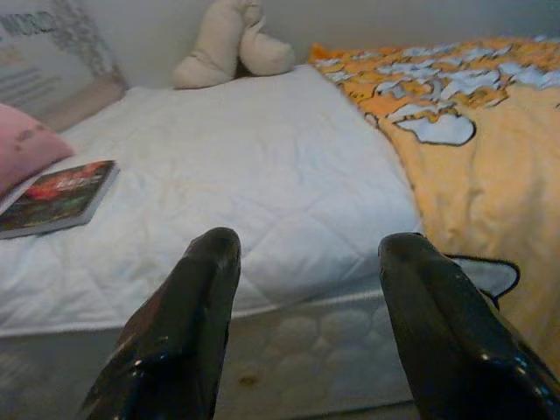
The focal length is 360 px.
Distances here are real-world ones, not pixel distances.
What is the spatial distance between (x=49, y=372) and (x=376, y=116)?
27.00 inches

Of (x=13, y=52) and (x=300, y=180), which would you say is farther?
(x=13, y=52)

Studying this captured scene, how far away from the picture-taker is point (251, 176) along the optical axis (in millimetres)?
547

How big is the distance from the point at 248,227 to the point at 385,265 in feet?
1.221

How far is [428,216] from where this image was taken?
455mm

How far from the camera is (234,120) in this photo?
0.787 meters

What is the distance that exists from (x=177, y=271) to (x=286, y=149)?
556 mm

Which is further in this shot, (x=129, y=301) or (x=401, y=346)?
(x=129, y=301)

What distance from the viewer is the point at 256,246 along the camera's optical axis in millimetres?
450

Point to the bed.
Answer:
(263,175)

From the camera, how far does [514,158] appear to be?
48.5 cm

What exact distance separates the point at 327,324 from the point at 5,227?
1.540ft

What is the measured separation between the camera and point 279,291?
1.456 ft

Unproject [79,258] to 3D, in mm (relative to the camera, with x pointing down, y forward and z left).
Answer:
(61, 460, 265)

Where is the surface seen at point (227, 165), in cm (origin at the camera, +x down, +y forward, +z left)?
(-7.5, 58.6, 9.1)

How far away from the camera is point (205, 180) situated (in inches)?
21.76

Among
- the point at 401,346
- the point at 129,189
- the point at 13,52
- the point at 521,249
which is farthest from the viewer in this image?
the point at 13,52

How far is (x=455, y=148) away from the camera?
53.2 cm
